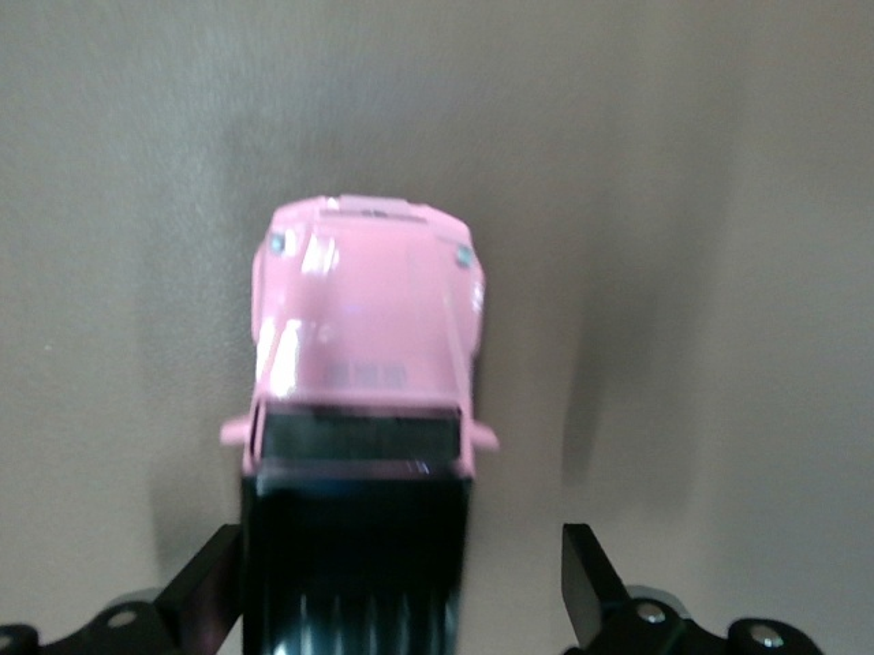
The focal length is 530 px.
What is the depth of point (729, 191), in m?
0.151
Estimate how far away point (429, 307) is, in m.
0.127
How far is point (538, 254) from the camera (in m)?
0.148
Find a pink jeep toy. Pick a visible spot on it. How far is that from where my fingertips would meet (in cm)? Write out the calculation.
Where the fingertips would meet: pixel (408, 533), depth ≈ 16.4 cm
Pink jeep toy: pixel (369, 285), depth ≈ 12.4 cm
Forward = object depth - fingertip depth = 12.4 - 16.4 = -4.0 cm
Right of the fingertips ≈ -0.6 cm
Down from the fingertips ≈ -7.3 cm
Distance = √(forward² + right² + down²) = √((-4.0)² + (-0.6)² + (-7.3)²) = 8.3 cm
